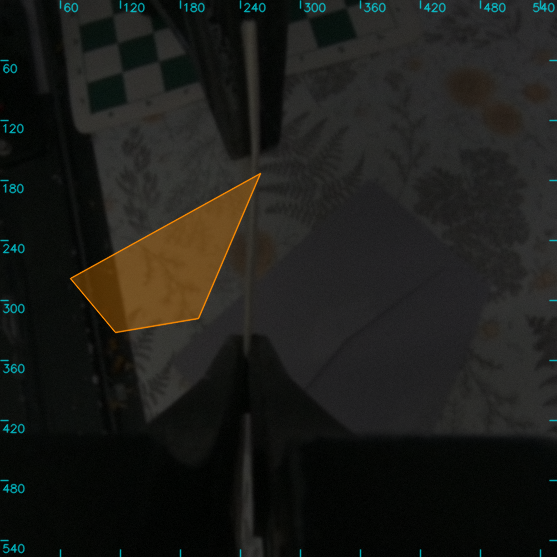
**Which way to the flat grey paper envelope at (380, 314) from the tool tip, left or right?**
right

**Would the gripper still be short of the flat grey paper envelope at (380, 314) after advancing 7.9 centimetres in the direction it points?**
Yes

